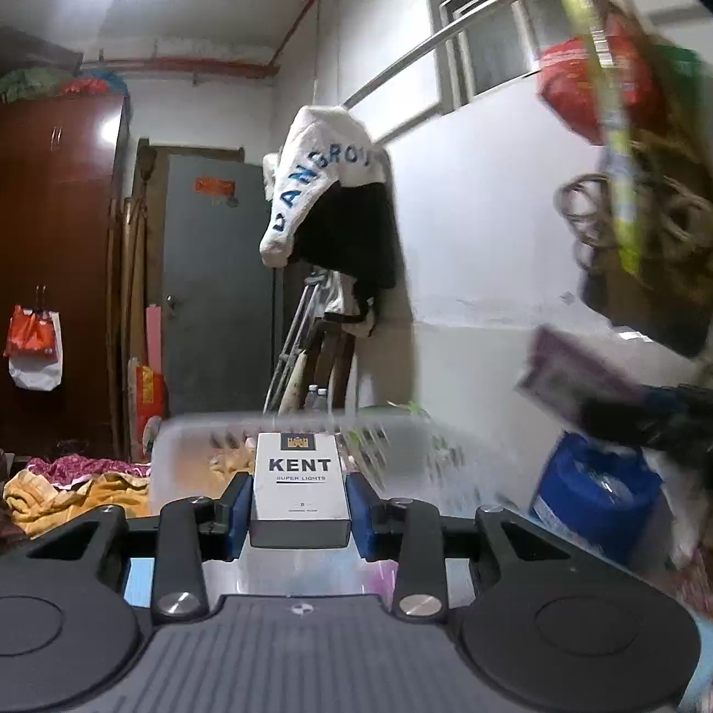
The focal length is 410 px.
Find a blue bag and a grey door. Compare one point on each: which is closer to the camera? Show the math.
Blue bag: pixel (595, 494), depth ≈ 57.1 cm
Grey door: pixel (216, 275), depth ≈ 258.1 cm
Compare the depths: 57.1 < 258.1
Closer to the camera: blue bag
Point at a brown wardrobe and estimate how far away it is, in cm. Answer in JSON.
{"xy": [46, 242], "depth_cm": 186.1}
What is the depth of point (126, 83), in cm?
217.7
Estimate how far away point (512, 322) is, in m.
0.914
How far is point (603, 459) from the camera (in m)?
0.653
